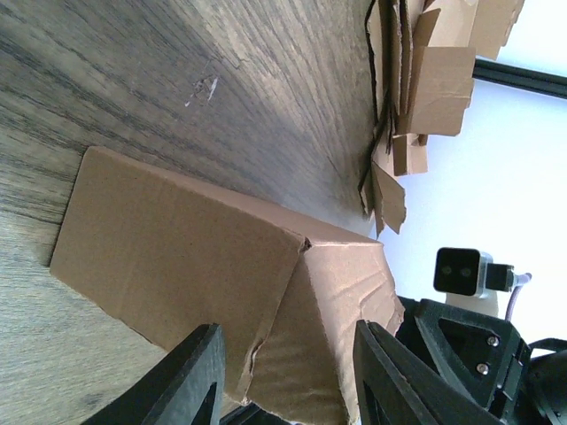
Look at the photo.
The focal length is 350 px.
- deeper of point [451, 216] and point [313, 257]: point [451, 216]
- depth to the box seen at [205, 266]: 10.6 cm
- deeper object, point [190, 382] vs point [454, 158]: point [454, 158]
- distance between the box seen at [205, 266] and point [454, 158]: 77.5 cm
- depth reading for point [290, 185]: 29.4 cm
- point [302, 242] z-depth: 9.8 cm
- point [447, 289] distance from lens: 29.6 cm
